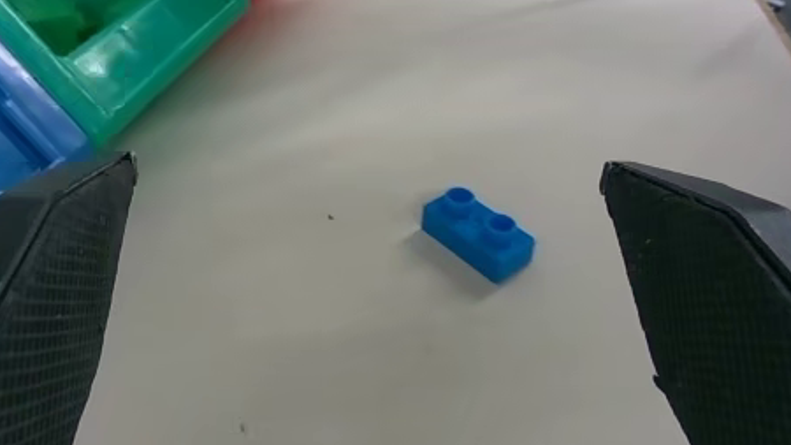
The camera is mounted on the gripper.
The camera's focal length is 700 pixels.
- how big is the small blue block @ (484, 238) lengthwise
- about 0.03 m
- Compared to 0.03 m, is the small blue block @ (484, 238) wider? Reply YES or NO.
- NO
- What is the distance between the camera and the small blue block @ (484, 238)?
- about 0.19 m
